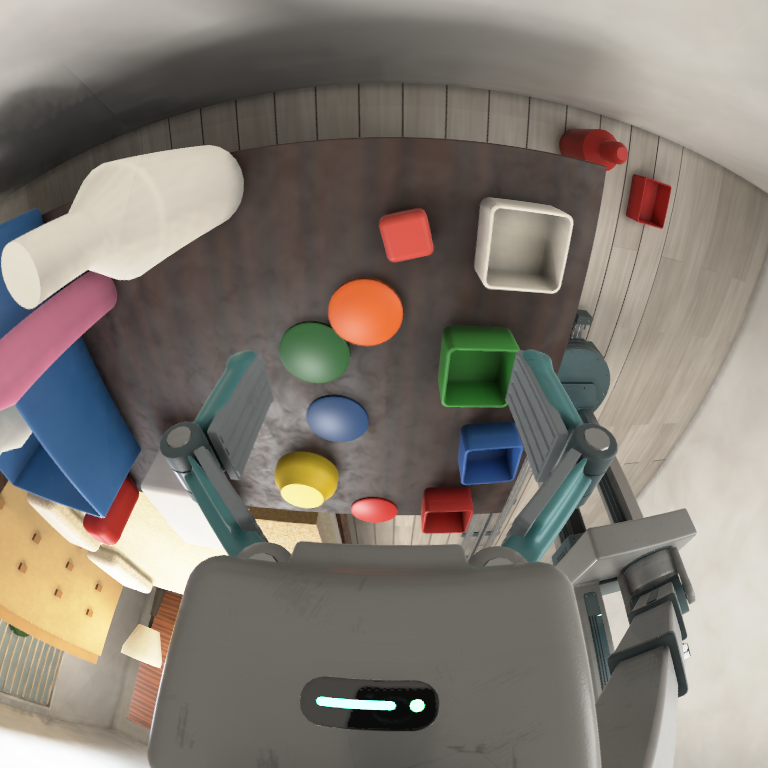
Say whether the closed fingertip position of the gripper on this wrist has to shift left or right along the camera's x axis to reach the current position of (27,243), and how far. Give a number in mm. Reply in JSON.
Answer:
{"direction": "left", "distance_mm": 198}

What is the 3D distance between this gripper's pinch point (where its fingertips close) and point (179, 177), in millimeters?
241

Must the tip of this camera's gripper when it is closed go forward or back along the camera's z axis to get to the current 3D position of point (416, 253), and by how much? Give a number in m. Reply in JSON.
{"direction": "forward", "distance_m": 0.211}

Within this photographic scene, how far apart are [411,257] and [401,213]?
0.048 metres

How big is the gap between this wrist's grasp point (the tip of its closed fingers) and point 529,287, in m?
0.278

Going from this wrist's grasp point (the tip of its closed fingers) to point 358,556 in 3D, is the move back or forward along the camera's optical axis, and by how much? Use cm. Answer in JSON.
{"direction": "back", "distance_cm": 7.8}

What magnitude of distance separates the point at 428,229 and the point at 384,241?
47 mm

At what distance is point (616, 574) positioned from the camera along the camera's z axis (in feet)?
2.322

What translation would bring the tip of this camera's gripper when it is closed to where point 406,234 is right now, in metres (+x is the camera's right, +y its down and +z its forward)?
(0.021, -0.147, 0.199)

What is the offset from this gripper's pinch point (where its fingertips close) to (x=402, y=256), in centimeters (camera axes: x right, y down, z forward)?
(1.7, -12.8, 21.4)

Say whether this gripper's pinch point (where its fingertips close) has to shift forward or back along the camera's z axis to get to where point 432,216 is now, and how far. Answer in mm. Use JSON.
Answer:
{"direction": "forward", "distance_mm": 213}

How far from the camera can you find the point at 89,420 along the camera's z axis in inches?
18.37

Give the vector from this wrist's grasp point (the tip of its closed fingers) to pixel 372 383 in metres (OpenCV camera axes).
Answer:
(-0.018, 0.003, 0.357)

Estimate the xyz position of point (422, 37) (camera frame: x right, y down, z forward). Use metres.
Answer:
(0.068, -0.614, 0.411)

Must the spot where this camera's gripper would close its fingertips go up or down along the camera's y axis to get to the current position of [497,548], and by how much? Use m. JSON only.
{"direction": "down", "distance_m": 0.038}

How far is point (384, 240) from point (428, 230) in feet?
0.151

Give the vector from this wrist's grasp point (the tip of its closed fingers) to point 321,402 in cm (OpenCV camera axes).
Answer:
(-9.2, 3.1, 37.1)

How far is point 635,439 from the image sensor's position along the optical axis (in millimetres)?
1809

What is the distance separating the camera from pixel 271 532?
124.6cm

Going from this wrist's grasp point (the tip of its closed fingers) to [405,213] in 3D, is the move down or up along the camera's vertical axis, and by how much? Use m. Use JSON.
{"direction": "up", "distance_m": 0.167}
